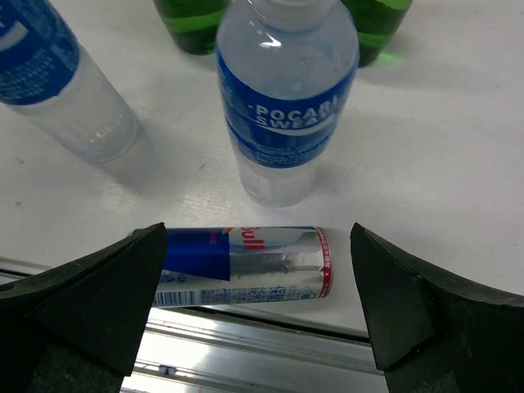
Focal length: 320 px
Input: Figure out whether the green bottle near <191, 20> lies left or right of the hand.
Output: The answer is left.
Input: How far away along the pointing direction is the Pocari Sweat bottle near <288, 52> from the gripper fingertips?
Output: 3.2 centimetres.
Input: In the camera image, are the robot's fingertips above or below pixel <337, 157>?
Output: In the camera image, the robot's fingertips are below pixel <337, 157>.
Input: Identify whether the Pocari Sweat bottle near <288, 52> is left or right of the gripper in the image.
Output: Right, I think.
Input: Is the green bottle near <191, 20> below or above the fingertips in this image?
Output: The green bottle near <191, 20> appears above the fingertips in the image.
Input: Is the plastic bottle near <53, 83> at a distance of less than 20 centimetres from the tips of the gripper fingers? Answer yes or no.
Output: Yes.
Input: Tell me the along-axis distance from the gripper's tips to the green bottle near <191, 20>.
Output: 20.7 centimetres.
